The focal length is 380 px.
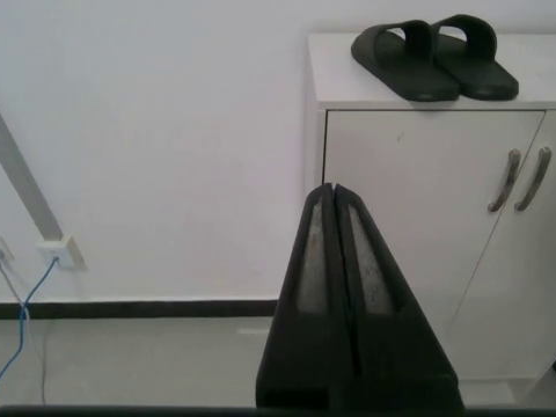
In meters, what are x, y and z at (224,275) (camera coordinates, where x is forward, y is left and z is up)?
(0.873, 0.125, -0.153)

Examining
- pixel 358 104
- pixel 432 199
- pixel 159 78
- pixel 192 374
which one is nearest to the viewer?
pixel 358 104

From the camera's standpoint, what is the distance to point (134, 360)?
882mm

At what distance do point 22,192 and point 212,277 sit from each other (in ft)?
1.32

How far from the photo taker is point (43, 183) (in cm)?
72.0

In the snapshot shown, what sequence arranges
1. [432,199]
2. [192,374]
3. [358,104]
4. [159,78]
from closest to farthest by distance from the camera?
[358,104], [432,199], [159,78], [192,374]

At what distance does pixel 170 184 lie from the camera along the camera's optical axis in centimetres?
72.1

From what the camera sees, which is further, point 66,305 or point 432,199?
point 66,305

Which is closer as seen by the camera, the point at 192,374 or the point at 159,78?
the point at 159,78

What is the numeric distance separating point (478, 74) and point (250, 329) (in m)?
0.75

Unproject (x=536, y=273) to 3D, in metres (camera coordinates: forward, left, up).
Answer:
(0.518, -0.371, -0.094)

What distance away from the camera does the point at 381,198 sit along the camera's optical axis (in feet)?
1.40

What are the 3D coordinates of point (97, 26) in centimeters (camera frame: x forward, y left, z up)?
(55.8, 25.9, 26.2)

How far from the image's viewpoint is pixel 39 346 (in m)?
0.91

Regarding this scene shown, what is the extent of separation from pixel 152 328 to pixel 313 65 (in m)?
0.76

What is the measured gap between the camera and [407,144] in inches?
15.09

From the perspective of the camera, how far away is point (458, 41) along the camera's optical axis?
46.1 cm

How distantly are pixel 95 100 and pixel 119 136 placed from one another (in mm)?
67

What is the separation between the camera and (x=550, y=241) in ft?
1.57

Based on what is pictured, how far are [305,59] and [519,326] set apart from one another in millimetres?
557

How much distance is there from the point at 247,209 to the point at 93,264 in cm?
38.0

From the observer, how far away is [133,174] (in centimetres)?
70.7

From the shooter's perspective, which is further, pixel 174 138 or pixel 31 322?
pixel 31 322
